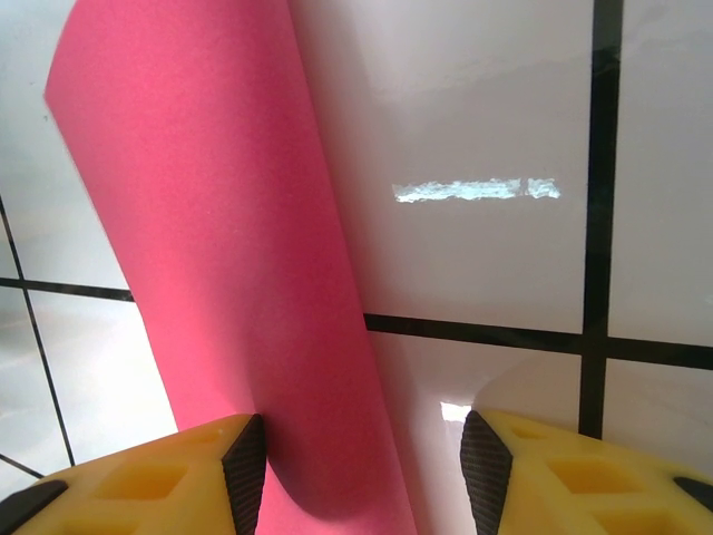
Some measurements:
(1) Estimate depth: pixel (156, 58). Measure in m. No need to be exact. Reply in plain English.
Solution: Maybe 0.09 m.
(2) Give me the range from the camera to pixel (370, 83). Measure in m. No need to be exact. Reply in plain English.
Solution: I'd say 0.08 m.
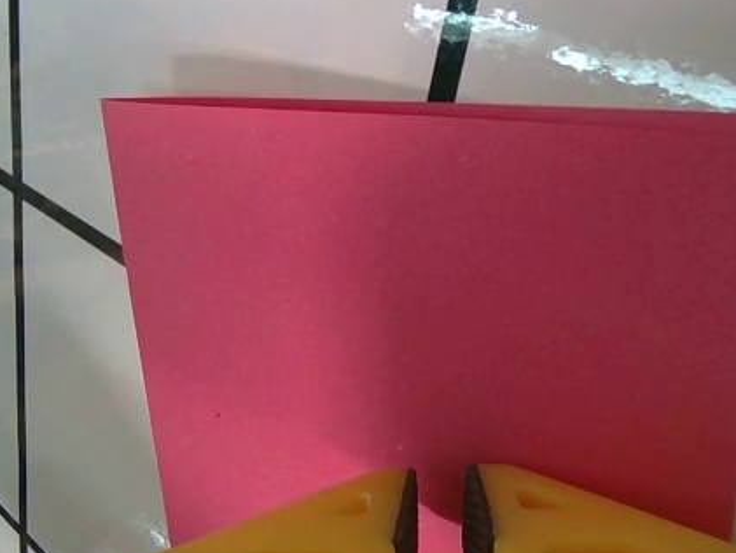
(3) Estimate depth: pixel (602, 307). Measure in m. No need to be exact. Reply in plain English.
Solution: Maybe 0.07 m.
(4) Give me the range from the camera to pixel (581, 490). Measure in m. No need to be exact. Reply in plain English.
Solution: I'd say 0.08 m.
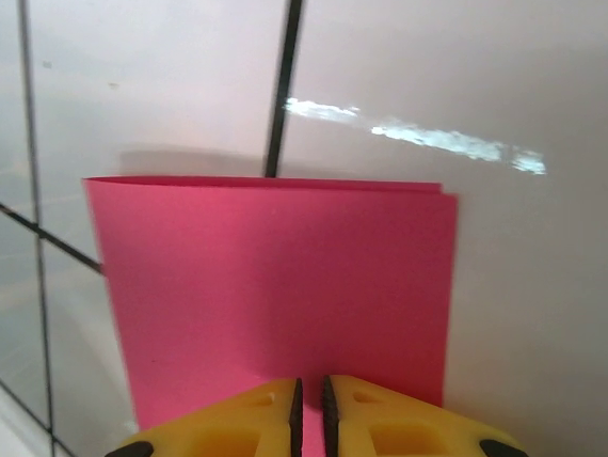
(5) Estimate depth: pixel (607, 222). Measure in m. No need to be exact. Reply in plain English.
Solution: Maybe 0.06 m.
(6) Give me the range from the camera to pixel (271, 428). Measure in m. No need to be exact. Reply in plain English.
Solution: I'd say 0.07 m.
